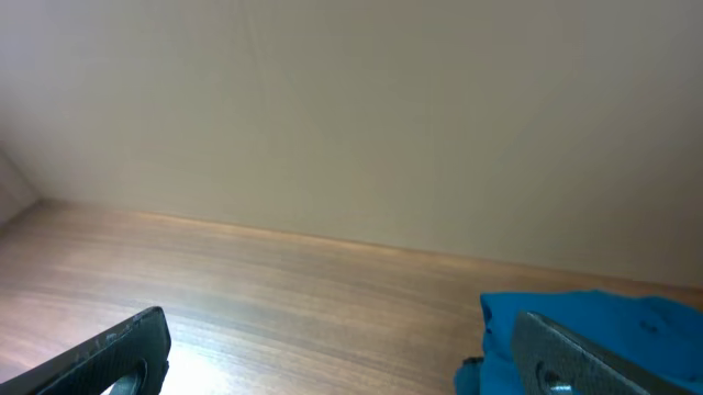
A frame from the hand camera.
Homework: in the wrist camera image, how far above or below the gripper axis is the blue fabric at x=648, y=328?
7.4 in down
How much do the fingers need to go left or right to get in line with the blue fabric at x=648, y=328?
11.5 in to the right
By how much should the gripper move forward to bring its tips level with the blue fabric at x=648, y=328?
approx. 7.5 in
